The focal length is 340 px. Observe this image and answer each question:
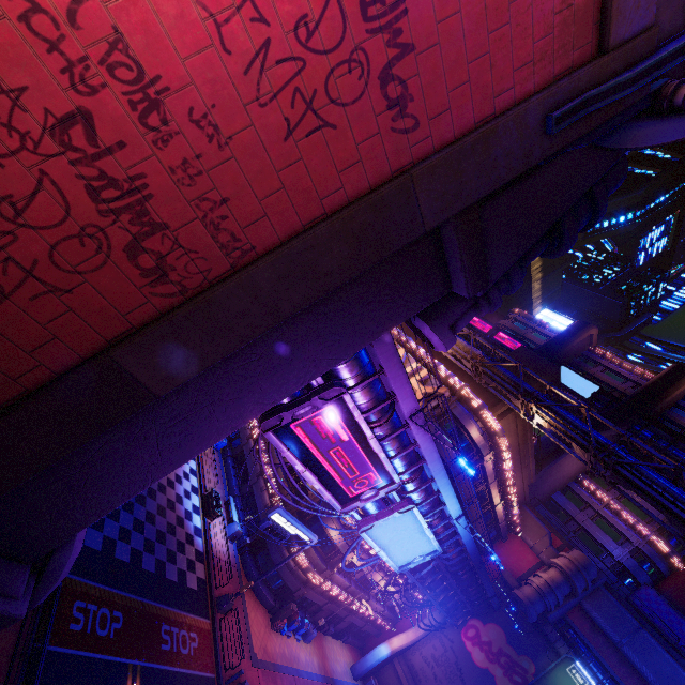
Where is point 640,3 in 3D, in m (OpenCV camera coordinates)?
(5.86, -6.66, 6.73)

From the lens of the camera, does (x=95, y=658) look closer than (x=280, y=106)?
No

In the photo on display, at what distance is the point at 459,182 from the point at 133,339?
6799mm

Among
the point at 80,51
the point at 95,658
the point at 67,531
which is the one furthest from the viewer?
the point at 95,658

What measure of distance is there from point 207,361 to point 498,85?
303 inches

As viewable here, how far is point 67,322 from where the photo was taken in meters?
5.58

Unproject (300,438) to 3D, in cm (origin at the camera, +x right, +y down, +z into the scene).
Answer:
(-147, 333, 1191)

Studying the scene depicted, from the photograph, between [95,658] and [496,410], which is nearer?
[95,658]

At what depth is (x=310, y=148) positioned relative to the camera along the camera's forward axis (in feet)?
19.0

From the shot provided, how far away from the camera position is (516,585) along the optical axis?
35.8 metres

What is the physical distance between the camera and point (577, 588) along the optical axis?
32344mm

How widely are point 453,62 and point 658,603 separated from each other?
57526 mm

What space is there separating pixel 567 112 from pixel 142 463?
12380mm

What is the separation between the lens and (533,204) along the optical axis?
32.4ft

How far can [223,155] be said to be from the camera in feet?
17.5

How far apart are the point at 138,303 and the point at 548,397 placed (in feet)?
83.0

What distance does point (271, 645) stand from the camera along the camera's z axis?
24.0 m

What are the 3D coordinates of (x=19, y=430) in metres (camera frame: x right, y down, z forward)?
(-5.44, 1.49, 5.78)

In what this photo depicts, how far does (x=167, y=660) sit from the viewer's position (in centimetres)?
1619

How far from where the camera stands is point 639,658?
30719mm

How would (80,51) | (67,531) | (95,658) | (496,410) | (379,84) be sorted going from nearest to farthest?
1. (80,51)
2. (379,84)
3. (67,531)
4. (95,658)
5. (496,410)

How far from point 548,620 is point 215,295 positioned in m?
44.2

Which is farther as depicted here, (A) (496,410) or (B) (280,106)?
(A) (496,410)
